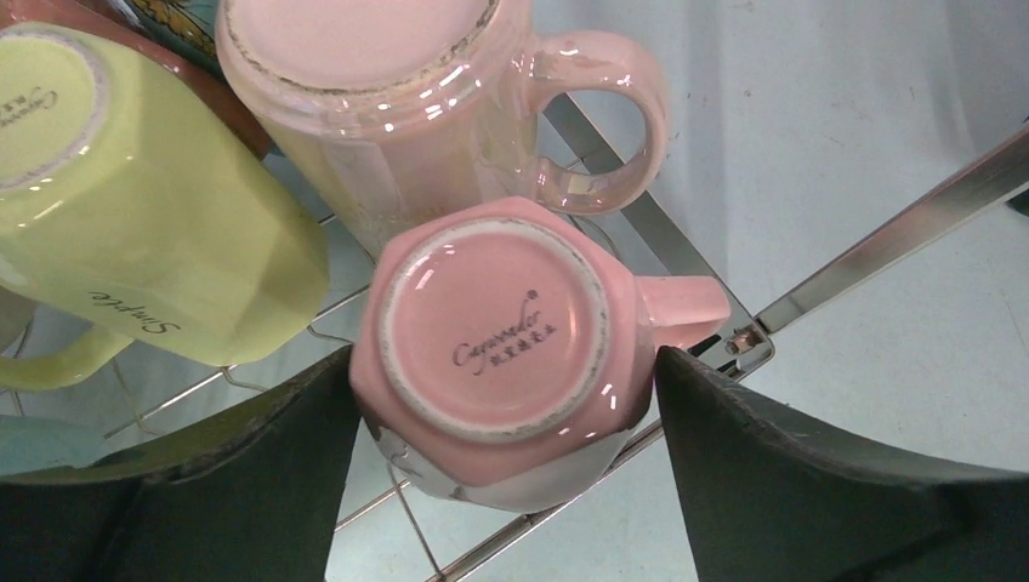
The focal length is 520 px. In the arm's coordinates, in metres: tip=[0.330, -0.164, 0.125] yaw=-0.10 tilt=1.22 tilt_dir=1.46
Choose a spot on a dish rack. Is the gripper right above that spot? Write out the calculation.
Dish rack: pixel (898, 230)
Spot straight below the gripper: (511, 355)
Gap right in the image: about 0.093 m
Gap up in the image: about 0.023 m
Image right, in the arm's axes = (cos(yaw), sin(yaw)) = (cos(-0.10), sin(-0.10)) = (0.995, -0.100)
Image up, in the arm's axes = (-sin(yaw), cos(yaw)) = (0.100, 0.995)
Move = gap right * image right + gap up * image up = 0.093 * (0.995, -0.100) + 0.023 * (0.100, 0.995) = (0.095, 0.014) m
Goal = tip + move = (0.330, -0.164) + (0.095, 0.014) = (0.425, -0.150) m
Length of the move = sqrt(0.095^2 + 0.014^2) = 0.096 m
Lined up (within 0.02 m)? 0.096 >= 0.02, so no
